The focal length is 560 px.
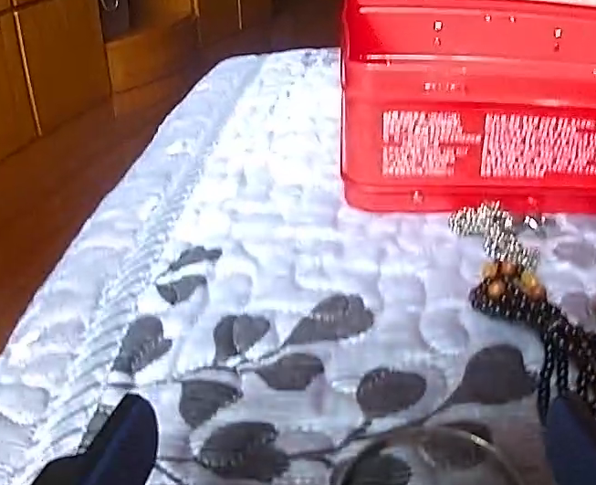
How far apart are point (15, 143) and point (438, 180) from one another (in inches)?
62.68

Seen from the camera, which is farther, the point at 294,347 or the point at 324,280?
the point at 324,280

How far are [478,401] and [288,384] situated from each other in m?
0.058

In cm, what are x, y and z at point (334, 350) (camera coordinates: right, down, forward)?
(1.2, 3.5, 18.0)

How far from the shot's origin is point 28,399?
16.5 cm

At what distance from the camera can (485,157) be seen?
23.4 centimetres

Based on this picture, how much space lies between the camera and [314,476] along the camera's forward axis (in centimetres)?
13.9

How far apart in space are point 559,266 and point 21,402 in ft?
0.680

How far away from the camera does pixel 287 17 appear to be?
3.235 meters

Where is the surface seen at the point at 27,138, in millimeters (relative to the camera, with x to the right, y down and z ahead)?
(-833, -319, 1562)

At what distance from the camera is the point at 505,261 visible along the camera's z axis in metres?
0.194

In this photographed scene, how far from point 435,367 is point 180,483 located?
85 millimetres

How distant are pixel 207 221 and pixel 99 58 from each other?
1.774 metres

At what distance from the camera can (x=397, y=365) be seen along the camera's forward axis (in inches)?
6.79

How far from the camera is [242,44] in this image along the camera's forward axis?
2.554 meters

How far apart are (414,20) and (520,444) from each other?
358 millimetres

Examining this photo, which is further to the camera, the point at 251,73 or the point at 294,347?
the point at 251,73

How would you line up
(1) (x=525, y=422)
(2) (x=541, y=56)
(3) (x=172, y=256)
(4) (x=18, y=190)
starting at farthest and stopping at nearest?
1. (4) (x=18, y=190)
2. (2) (x=541, y=56)
3. (3) (x=172, y=256)
4. (1) (x=525, y=422)

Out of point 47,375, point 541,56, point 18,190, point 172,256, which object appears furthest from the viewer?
point 18,190

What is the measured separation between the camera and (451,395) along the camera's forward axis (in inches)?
6.26

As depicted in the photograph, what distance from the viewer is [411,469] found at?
139 mm

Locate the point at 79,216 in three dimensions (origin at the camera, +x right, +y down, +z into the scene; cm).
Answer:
(-55.1, -6.8, 134.2)

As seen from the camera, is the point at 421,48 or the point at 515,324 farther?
the point at 421,48
